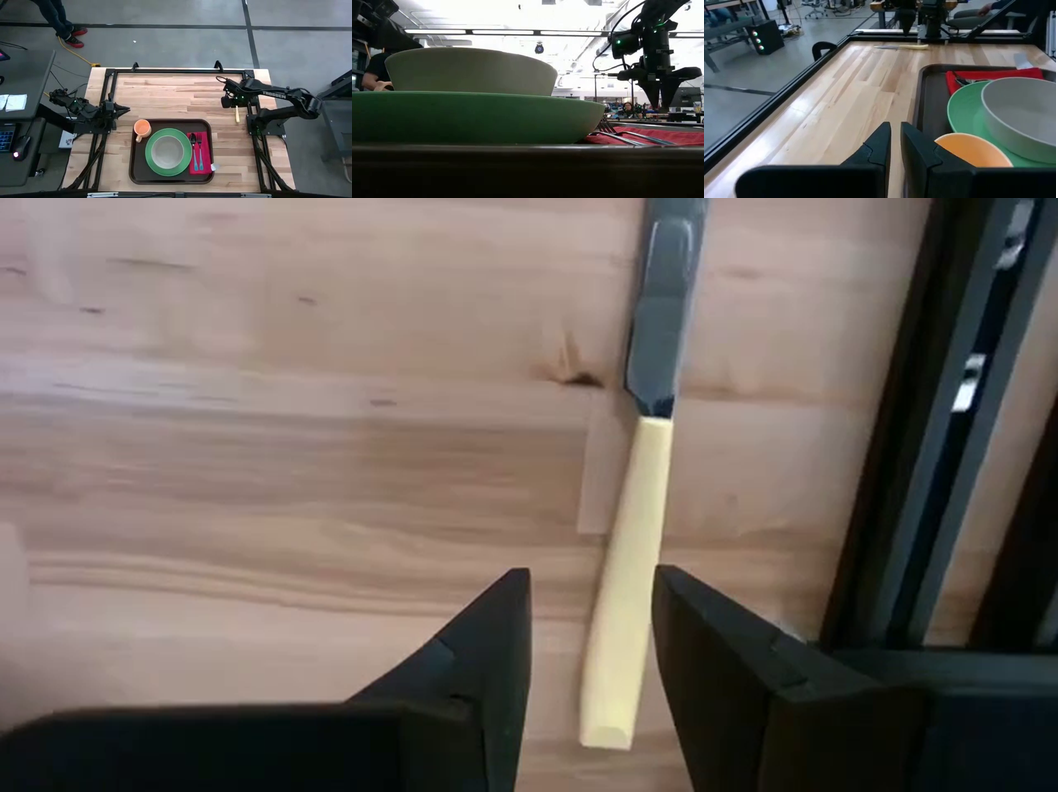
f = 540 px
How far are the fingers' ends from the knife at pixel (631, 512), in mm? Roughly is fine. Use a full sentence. Distance from the claw tips to the knife at pixel (631, 512) is estimated at 59 mm.
